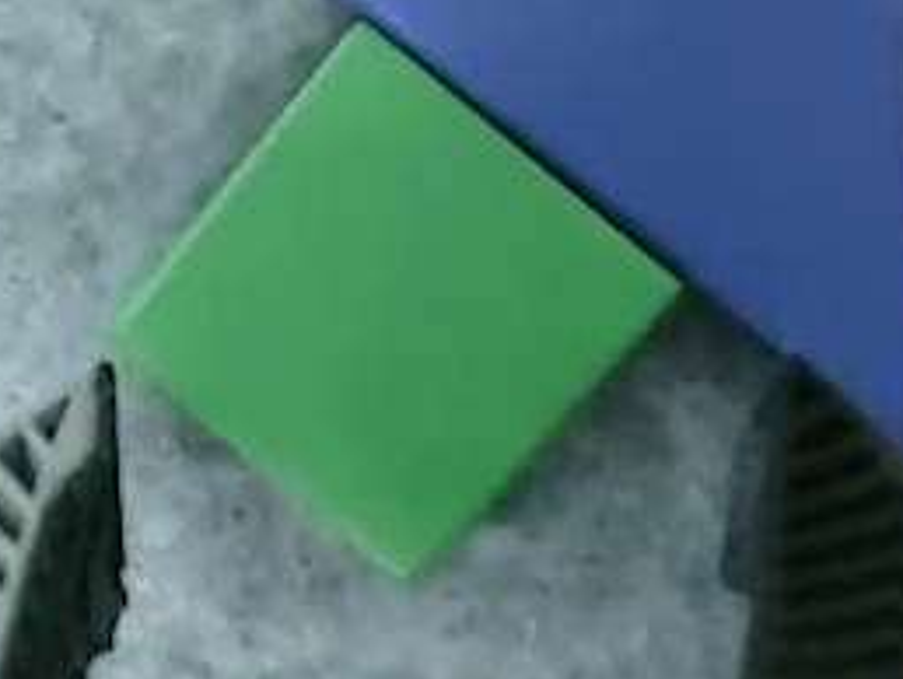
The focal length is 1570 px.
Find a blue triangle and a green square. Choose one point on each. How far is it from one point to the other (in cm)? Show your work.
Blue triangle: at (708, 75), depth ~ 13.1 cm
Green square: at (390, 309), depth ~ 13.5 cm
Offset in the image plane ~ 3.3 cm
Depth offset = 13.5 - 13.1 = 0.4 cm
Total distance = sqrt(offset in the image plane**2 + depth offset**2) = sqrt(3.3**2 + 0.4**2) = 3.3 cm
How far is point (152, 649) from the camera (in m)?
0.149
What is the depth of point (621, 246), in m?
0.132
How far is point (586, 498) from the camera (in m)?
0.145
